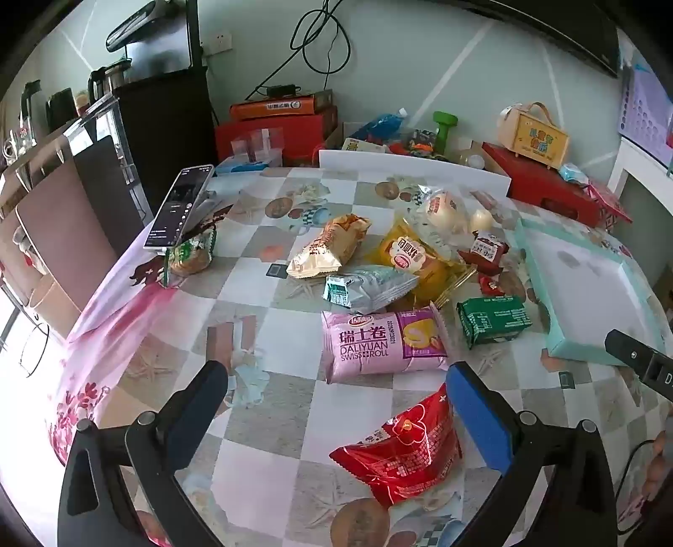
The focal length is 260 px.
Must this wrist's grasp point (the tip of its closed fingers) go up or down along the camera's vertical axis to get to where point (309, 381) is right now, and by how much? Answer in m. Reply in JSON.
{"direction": "down", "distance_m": 0.039}

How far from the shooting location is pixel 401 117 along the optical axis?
565 mm

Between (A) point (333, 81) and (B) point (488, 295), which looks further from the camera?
(A) point (333, 81)

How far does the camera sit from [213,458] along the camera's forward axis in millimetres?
149

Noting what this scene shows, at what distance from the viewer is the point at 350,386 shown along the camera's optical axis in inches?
7.61

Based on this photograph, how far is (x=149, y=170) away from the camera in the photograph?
16.08 inches

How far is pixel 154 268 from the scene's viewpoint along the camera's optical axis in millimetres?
295

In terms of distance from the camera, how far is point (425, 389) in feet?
0.62

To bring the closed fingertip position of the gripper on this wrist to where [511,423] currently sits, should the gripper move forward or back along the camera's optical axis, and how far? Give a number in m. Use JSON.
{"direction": "back", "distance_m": 0.072}

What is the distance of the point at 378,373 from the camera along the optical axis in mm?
184

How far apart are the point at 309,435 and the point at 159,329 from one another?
0.585 feet

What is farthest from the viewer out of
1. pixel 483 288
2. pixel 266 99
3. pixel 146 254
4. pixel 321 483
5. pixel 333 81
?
pixel 333 81

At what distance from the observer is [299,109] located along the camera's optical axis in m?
0.51

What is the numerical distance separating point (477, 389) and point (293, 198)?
368 mm

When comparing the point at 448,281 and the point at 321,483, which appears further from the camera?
the point at 448,281

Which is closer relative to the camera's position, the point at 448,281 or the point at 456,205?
the point at 448,281

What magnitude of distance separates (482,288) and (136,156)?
0.64 m

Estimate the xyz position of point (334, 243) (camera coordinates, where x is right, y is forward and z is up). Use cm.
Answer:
(-0.1, 24.9, 4.4)

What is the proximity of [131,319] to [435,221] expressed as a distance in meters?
0.38

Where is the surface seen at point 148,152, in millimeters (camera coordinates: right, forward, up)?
(-401, 388, 293)

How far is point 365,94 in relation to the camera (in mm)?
592

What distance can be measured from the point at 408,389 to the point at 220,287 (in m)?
0.22

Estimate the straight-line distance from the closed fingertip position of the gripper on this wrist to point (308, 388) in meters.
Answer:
0.08

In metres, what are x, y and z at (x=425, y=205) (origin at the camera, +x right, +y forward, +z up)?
(0.113, 0.298, 0.105)

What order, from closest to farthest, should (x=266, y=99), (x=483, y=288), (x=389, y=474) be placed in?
(x=389, y=474) → (x=483, y=288) → (x=266, y=99)

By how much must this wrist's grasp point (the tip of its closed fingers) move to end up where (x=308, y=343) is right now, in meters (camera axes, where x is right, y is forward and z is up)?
(-0.023, 0.091, -0.012)

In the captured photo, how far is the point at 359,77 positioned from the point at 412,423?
0.81m
